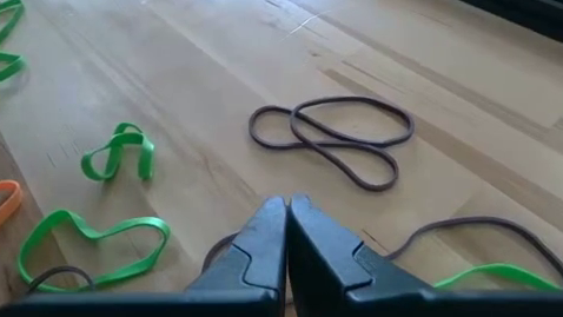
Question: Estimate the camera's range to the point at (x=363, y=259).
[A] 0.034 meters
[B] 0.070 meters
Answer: B

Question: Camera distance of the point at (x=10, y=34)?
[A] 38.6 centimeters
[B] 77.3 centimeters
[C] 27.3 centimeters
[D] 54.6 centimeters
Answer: C

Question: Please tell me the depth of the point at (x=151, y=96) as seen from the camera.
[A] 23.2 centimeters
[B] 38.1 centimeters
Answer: A

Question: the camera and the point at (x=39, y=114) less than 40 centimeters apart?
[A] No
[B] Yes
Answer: B

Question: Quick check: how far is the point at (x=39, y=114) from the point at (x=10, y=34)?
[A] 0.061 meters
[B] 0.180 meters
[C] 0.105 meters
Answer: C

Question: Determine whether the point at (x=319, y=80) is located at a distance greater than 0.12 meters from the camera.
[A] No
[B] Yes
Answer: B

